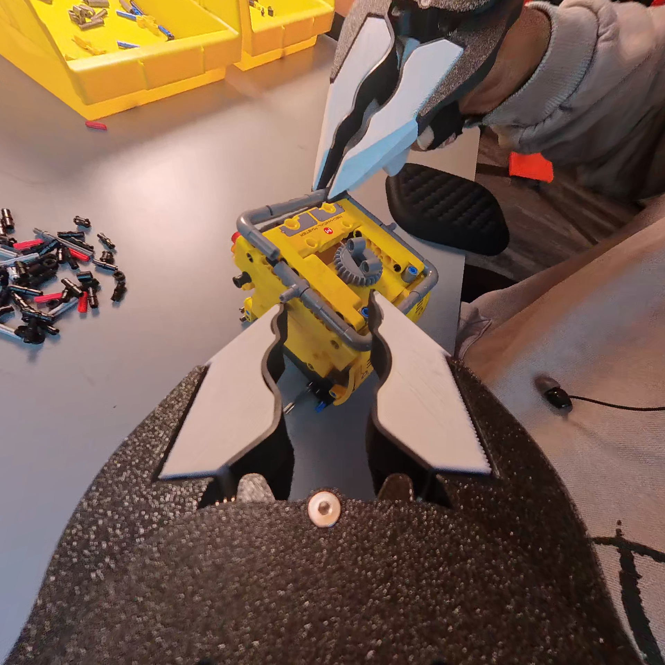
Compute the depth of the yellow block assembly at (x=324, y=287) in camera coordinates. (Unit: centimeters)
14.4 centimeters.
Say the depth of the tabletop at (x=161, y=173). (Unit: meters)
0.276 meters.
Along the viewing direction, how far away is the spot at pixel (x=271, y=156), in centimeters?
33.4 centimeters.
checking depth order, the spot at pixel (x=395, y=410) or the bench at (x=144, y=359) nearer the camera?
The spot at pixel (x=395, y=410).
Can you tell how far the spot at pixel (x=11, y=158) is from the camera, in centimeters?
23.6 centimeters.
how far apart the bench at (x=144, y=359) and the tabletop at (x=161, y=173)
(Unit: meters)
0.195 meters.
